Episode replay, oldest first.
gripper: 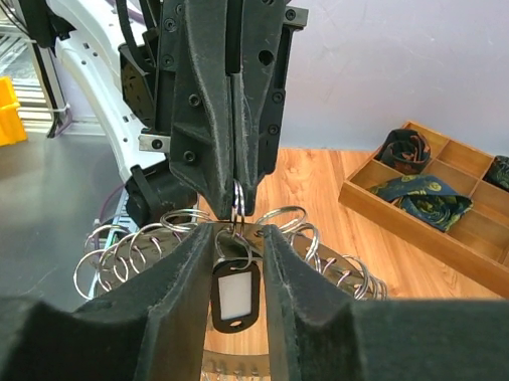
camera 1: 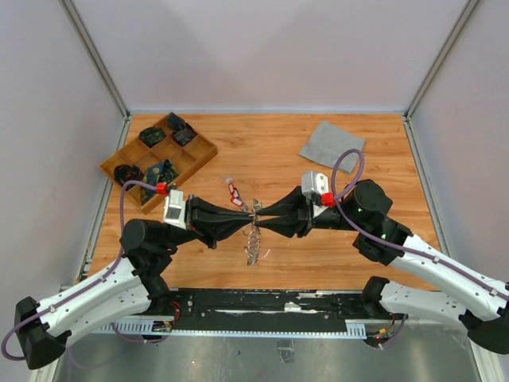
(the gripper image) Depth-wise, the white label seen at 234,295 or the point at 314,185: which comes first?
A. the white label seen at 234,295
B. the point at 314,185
A
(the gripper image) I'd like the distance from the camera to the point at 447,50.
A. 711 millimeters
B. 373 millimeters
A
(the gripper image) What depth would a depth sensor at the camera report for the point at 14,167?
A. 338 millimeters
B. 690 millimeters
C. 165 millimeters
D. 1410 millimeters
B
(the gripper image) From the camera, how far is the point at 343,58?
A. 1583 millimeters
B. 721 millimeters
B
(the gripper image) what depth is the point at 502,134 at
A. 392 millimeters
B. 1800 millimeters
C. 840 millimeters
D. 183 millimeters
C
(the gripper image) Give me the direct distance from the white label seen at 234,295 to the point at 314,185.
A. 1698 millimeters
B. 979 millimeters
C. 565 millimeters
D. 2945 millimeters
C
